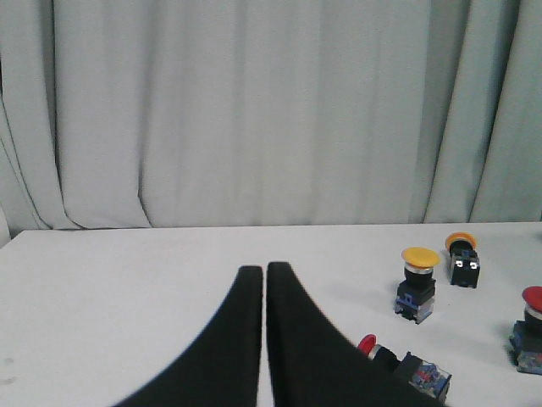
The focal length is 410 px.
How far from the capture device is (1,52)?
0.538 meters

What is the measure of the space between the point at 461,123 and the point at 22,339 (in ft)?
2.066

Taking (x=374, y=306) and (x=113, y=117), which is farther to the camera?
(x=113, y=117)

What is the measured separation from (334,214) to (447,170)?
0.619 feet

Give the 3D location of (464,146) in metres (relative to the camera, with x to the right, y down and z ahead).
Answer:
(0.298, -0.059, 0.646)

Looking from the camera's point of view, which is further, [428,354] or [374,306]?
[374,306]

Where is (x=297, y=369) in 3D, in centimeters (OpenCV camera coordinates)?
(0.4, 3.0, 6.7)

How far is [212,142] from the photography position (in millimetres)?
624

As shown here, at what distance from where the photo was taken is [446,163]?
0.651 metres

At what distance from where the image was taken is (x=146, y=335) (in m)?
0.443

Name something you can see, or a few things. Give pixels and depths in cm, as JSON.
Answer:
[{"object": "upright yellow button", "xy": [417, 284], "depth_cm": 45.5}, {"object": "fallen red button", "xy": [406, 367], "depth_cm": 36.0}]

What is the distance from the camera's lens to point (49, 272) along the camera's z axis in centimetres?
56.0

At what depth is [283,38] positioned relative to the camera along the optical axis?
1.884 feet

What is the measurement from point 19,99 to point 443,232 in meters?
0.652

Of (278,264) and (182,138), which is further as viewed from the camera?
(182,138)

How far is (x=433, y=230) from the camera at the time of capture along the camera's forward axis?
680 mm

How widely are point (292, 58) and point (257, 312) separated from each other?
1.757ft

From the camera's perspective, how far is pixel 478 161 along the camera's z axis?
0.666m
